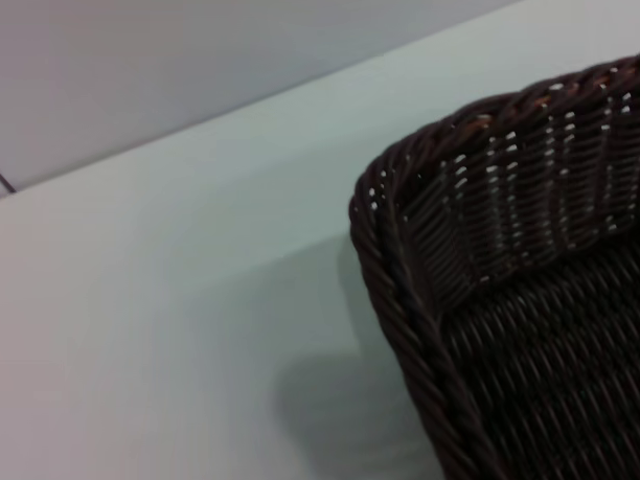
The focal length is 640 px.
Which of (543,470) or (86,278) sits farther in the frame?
(86,278)

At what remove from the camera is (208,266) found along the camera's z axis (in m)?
0.453

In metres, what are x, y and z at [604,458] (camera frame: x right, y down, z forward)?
(0.153, 0.118, 0.347)

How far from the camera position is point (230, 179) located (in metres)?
0.493

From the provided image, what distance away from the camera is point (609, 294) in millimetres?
396

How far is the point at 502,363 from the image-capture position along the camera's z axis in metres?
0.382

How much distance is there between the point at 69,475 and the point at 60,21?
0.284 metres

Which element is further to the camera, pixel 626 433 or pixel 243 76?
pixel 243 76

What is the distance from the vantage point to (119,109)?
0.486 m

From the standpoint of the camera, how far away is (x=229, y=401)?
1.306 ft

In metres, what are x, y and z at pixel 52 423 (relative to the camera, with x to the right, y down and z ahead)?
(-0.170, 0.116, 0.405)

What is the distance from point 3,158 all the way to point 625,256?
44.6 cm

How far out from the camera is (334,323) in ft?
1.367

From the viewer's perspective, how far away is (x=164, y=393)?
1.332ft

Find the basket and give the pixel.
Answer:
[401, 292]

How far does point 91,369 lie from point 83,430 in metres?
0.040

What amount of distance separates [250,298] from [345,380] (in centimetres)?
8.8
